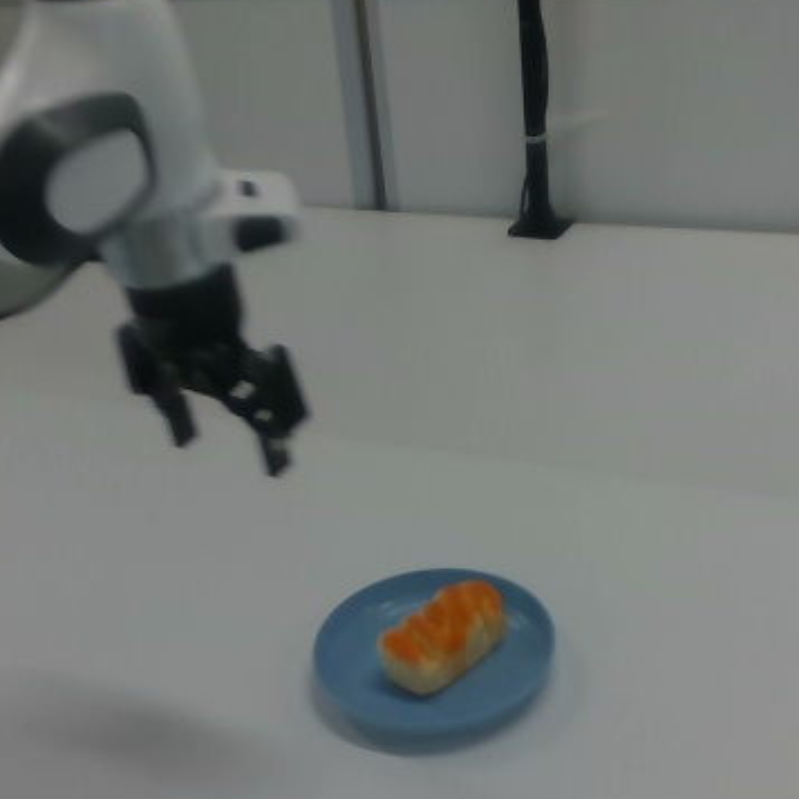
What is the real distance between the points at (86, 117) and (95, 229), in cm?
6.0
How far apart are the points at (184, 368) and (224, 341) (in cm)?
5.4
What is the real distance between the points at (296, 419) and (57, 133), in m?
0.27
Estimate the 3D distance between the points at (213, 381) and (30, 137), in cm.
23.7
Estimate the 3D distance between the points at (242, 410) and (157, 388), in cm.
7.9
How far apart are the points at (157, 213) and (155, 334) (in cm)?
9.2
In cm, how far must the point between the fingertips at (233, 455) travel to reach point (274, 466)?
5.0
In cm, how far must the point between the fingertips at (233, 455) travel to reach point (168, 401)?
6.1
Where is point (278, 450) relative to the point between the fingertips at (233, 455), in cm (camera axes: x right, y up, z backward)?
3.5, 0.1, 5.0
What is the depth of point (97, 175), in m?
0.75
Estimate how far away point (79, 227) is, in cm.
75.4
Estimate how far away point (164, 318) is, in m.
0.88
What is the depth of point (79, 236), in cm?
75.5
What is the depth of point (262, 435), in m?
0.93
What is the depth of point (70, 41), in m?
0.75
